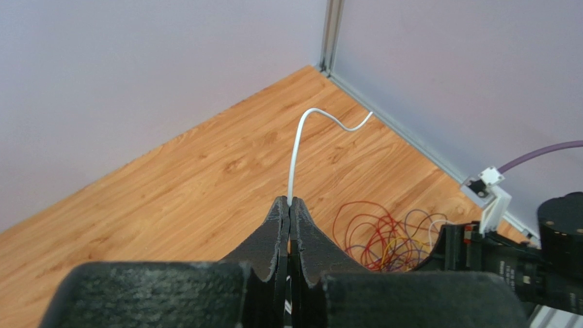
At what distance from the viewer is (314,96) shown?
0.82 meters

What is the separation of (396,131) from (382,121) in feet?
0.16

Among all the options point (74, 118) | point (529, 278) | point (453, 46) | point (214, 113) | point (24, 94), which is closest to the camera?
point (529, 278)

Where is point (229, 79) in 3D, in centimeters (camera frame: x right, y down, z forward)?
(-14.3, -19.4, 72.5)

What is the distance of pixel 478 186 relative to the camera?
14.64 inches

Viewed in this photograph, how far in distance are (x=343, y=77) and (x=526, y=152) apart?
48.7cm

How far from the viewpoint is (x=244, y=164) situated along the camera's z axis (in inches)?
27.48

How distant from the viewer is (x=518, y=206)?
665 millimetres

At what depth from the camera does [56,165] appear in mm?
581

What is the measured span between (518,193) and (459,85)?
10.26 inches

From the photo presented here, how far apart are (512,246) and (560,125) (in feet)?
1.06

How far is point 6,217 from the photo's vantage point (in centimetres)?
58.4

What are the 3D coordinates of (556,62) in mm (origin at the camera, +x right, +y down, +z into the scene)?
(413, -158, 487)

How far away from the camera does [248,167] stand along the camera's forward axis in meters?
0.69

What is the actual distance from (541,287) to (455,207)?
0.36 m

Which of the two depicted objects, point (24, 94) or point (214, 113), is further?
point (214, 113)

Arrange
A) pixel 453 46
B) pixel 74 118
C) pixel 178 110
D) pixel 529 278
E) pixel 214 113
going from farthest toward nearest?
pixel 214 113, pixel 178 110, pixel 453 46, pixel 74 118, pixel 529 278

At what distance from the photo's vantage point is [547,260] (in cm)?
30.3

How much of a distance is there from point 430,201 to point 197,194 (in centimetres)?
48.9

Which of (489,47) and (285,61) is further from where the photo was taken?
(285,61)

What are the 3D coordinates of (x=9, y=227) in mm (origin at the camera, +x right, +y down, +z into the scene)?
(-547, 124, 603)

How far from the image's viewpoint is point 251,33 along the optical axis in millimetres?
676
